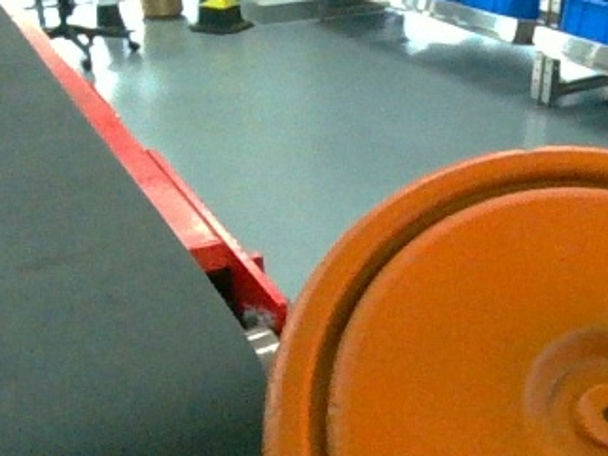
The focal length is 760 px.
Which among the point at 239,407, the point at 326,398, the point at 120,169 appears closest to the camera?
the point at 326,398

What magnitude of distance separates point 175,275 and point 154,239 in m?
0.066

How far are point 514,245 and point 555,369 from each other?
0.038ft

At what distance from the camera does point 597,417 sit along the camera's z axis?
2.48 inches

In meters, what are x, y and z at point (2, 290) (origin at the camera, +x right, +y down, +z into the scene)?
(-0.211, 0.045, 0.565)

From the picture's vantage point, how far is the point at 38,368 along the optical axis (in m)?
0.479

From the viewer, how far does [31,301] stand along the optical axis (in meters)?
0.547

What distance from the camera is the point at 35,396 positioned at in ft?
1.494

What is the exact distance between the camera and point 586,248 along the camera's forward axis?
0.210 ft

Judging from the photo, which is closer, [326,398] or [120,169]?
[326,398]

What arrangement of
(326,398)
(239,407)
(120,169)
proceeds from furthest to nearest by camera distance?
(120,169), (239,407), (326,398)

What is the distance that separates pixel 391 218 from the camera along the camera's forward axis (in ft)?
0.220

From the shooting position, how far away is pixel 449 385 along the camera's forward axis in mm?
64

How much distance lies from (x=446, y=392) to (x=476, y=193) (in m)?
0.018

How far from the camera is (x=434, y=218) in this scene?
6.6 cm

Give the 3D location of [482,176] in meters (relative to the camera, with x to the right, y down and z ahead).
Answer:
(0.016, -0.005, 0.067)

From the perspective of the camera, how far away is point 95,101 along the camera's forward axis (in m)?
0.948

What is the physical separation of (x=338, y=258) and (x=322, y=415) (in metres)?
0.015

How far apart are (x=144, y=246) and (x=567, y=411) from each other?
22.41 inches

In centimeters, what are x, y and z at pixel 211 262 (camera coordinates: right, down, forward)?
(-7.1, 2.7, 60.4)

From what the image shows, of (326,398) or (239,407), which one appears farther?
(239,407)

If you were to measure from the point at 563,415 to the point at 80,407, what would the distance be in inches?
16.70
